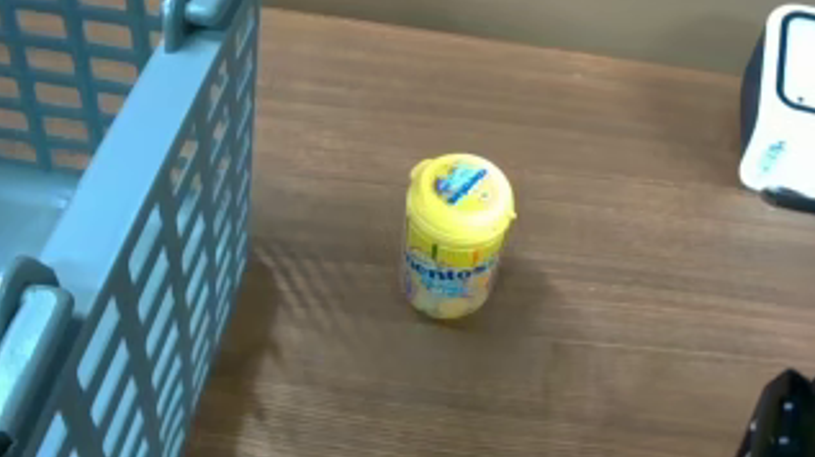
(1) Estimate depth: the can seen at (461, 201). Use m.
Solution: 0.435m
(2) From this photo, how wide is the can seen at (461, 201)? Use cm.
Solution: 5.3cm
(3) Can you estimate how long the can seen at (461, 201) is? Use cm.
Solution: 9.5cm
